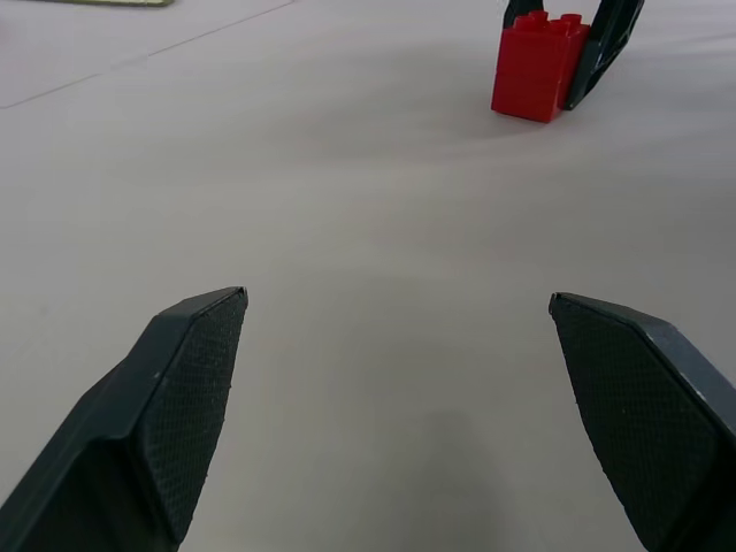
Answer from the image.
From the camera, how far is the red cube seen at (537,63), in inches? About 9 inches from the camera.
Find the distance between the surface at (560,127) and the camera. (in inches) 9 inches from the camera.
Of the surface at (520,112) and the surface at (679,491), which lies nearer to the camera? the surface at (679,491)
